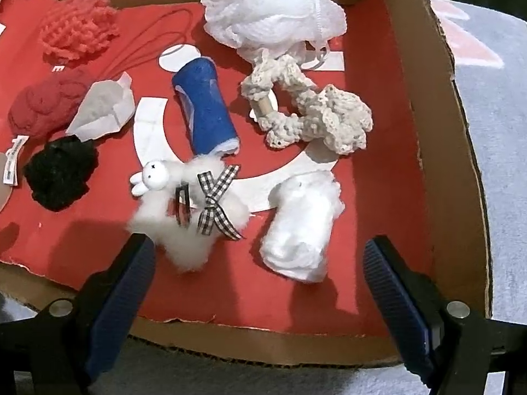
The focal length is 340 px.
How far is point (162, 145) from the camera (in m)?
0.199
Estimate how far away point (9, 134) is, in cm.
21.9
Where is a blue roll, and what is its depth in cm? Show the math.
Pixel: (212, 131)
Opposite edges: (185, 115), (224, 103)
Span in the image = sqrt((224 - 185)^2 + (115 - 103)^2) = 41 px
Actual span: about 2.4 cm
Depth = focal length * actual span / span in the image = 340 * 2.4 / 41 = 19.9 cm
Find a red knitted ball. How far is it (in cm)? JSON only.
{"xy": [78, 28], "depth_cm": 22.3}
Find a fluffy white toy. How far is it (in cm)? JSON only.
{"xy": [188, 247], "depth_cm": 15.3}
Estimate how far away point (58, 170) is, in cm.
16.4
